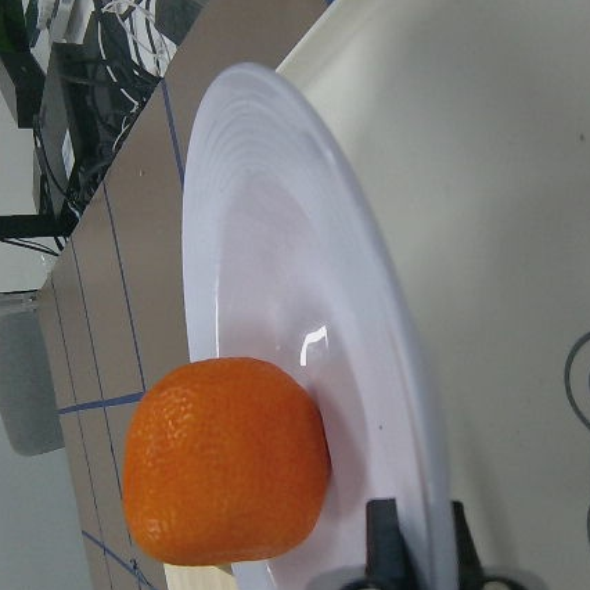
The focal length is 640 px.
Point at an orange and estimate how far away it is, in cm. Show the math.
Pixel: (227, 461)
Edge pixels: (125, 461), (328, 461)
Span in pixels = 328 - 125 = 203 px
Actual span: about 6.5 cm
Distance = focal length * actual span / span in pixels = 640 * 6.5 / 203 = 20.5 cm
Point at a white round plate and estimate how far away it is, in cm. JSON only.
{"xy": [288, 277], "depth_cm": 23.1}
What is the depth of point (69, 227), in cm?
98.7
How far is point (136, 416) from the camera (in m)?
0.21
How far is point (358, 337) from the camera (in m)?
0.21
